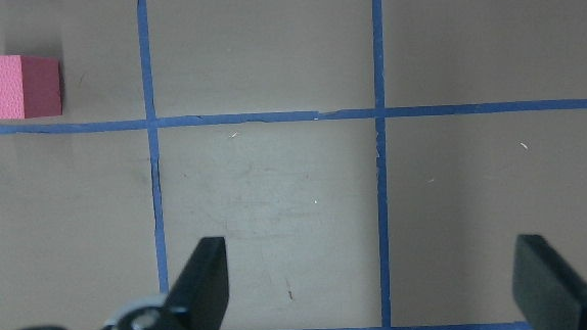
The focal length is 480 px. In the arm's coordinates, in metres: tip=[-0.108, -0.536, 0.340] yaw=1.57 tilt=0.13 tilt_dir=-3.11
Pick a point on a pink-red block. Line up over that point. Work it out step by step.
Pink-red block: at (31, 94)
Spot straight below the gripper: (356, 140)
Offset right in the image ≈ -0.313 m
Offset up in the image ≈ 0.052 m
Image right, in the arm's axes = (cos(yaw), sin(yaw)) = (cos(1.57), sin(1.57)) = (0.001, 1.000)
Image up, in the arm's axes = (-sin(yaw), cos(yaw)) = (-1.000, 0.001)
Move = offset right × image right + offset up × image up = -0.313 × (0.001, 1.000) + 0.052 × (-1.000, 0.001) = (-0.052, -0.313) m
New position = tip + move = (-0.108, -0.536) + (-0.052, -0.313) = (-0.160, -0.849) m
Length of the move = √((-0.052)² + (-0.313)²) = 0.317 m
Lined up already (within 0.02 m)? 0.317 ≥ 0.02, so no
